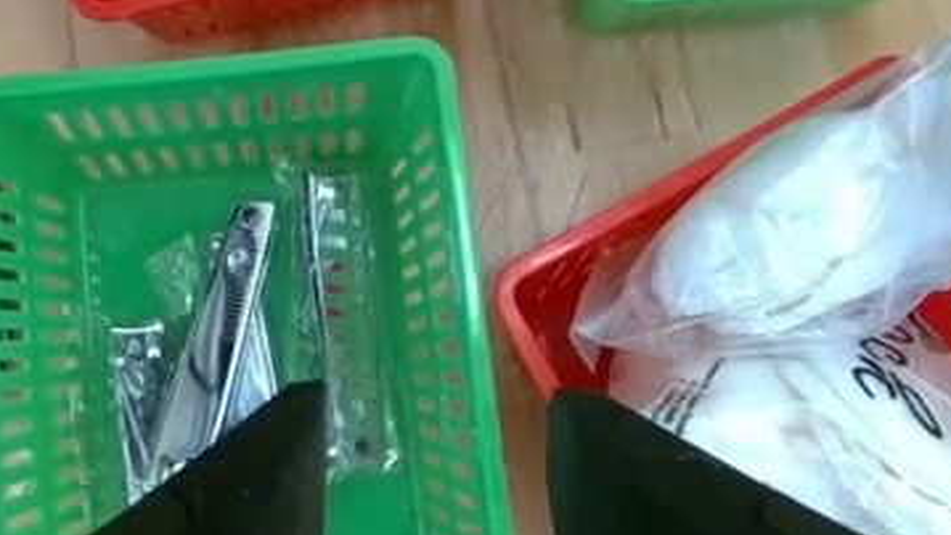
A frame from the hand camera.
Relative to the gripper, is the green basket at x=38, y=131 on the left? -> Yes
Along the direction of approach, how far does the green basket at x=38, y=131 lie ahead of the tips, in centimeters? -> 10.5 centimeters
